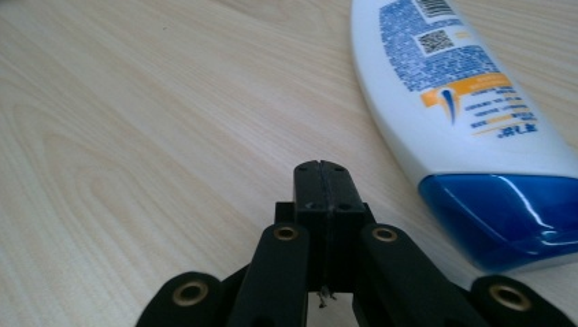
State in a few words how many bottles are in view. One bottle
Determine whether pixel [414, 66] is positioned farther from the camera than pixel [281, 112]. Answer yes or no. no
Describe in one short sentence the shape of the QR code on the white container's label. The QR code is square.
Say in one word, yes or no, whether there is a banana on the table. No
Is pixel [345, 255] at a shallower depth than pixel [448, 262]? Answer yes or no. yes
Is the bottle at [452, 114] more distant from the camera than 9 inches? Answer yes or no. no
